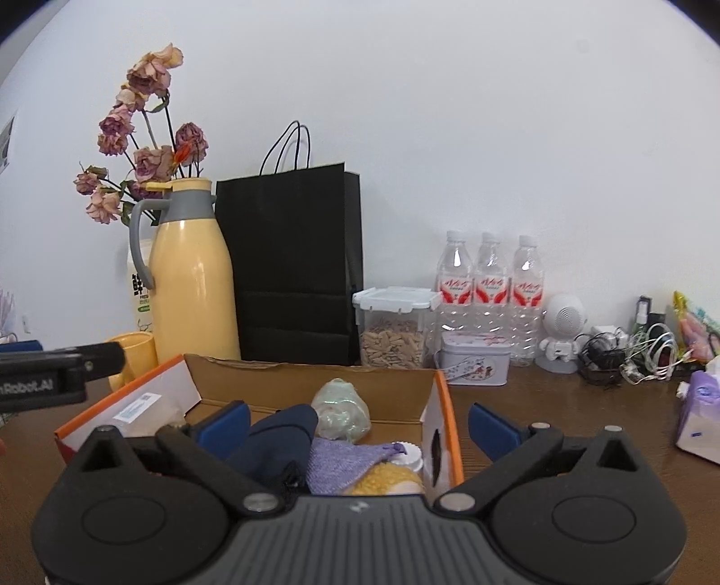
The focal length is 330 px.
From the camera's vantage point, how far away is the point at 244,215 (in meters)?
0.531

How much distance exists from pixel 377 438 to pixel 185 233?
1.220ft

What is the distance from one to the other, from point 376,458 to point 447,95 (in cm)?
60.3

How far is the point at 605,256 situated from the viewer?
19.83 inches

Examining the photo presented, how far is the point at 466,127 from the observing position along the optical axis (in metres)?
0.506

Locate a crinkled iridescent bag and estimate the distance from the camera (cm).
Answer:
[343, 407], 31.7 cm

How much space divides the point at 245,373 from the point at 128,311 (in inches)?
25.14

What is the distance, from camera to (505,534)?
0.144ft

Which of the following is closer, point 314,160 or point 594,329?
point 594,329

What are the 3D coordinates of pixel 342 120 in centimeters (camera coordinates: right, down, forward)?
(-3.5, -38.6, 54.8)

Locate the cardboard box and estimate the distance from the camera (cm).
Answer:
[311, 380], 38.2 cm

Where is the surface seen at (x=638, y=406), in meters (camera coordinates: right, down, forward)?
(0.413, 0.121, 0.360)

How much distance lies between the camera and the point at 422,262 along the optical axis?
1.925 ft

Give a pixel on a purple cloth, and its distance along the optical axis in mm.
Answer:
[347,461], 221 mm

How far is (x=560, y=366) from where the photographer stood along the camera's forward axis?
20.36 inches

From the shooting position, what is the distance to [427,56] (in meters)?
0.480

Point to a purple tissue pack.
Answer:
[700,421]

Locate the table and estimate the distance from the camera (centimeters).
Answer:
[563,396], 42.7 centimeters

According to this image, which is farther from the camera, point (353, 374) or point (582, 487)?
point (353, 374)

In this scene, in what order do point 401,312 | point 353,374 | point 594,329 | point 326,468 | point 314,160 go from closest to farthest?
point 326,468 → point 353,374 → point 401,312 → point 594,329 → point 314,160

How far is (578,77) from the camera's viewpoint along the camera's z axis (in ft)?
1.368

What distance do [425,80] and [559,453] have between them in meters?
0.651
